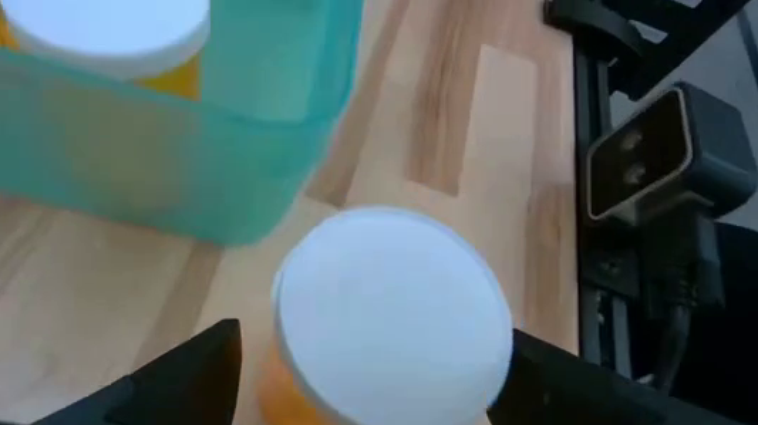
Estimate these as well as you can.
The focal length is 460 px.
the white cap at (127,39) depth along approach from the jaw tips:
19 mm.
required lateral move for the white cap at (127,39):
Left.
